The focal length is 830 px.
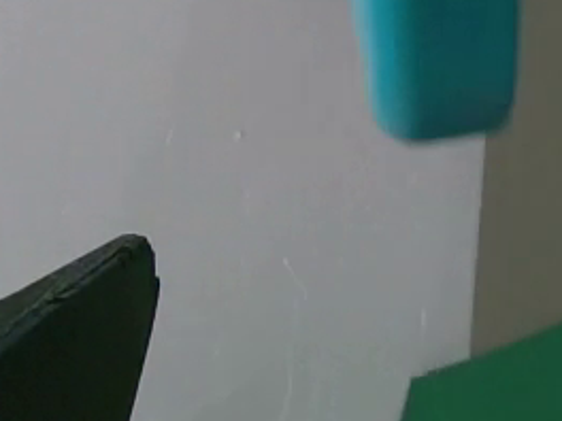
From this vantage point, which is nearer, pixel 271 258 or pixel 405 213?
pixel 271 258

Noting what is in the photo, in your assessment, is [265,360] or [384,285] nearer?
[265,360]

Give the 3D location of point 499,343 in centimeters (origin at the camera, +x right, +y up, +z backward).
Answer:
(15.4, -9.4, -58.1)

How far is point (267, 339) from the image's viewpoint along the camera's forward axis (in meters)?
0.675

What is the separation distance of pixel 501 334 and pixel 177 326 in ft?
0.804

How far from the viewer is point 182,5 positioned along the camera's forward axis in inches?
29.54

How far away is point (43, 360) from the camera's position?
0.108 meters

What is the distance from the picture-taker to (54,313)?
0.111 meters

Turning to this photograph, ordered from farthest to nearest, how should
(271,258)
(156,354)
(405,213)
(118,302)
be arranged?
(405,213)
(271,258)
(156,354)
(118,302)

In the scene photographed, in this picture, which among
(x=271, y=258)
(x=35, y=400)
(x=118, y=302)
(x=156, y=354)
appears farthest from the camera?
(x=271, y=258)

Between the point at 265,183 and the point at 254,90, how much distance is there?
0.291 feet

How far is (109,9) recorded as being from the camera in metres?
0.729

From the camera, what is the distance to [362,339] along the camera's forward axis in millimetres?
697

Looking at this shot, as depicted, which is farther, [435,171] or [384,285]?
[435,171]

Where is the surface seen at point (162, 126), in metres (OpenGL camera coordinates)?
(-0.097, 0.071, -0.708)

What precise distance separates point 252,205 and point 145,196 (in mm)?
87

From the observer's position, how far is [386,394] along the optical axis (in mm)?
686

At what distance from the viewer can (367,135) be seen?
0.761 meters

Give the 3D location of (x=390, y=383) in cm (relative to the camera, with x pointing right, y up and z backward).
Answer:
(9.1, -14.2, -69.1)

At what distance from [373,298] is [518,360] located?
0.624ft

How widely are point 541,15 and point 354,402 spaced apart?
350 mm

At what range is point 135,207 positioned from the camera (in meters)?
0.679

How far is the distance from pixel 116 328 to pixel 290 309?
56.0 centimetres
